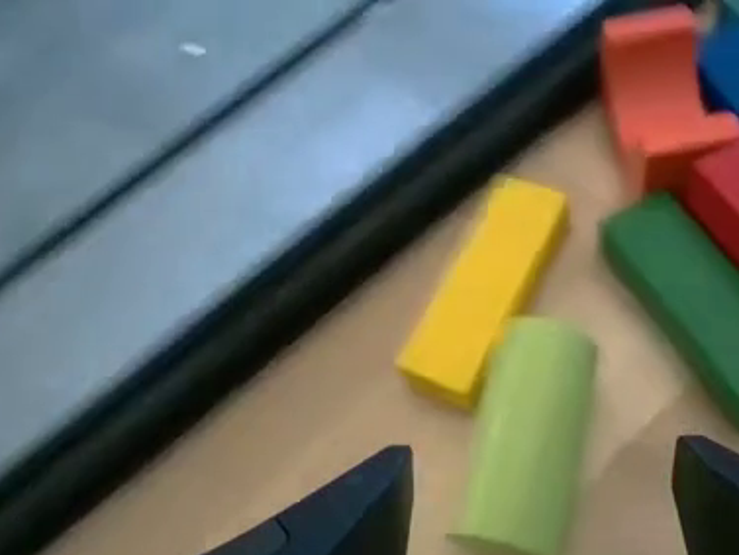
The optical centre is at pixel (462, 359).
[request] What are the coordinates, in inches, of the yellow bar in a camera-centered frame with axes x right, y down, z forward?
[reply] 0.2, -0.9, 7.6
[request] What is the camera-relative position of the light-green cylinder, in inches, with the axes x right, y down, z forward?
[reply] 0.6, 0.8, 6.3
